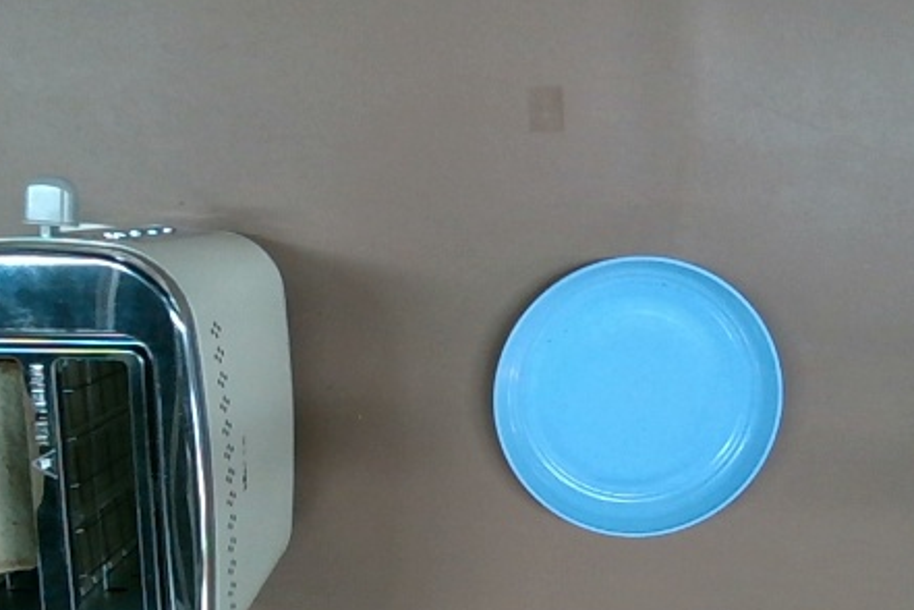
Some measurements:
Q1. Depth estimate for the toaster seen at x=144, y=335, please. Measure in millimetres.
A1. Around 379 millimetres.

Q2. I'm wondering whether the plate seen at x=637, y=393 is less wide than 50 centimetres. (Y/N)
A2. Y.

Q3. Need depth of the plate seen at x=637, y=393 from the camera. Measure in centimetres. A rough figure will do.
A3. Estimated at 57 centimetres.

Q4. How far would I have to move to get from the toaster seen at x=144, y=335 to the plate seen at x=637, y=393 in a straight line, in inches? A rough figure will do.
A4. My estimate is 13 inches.

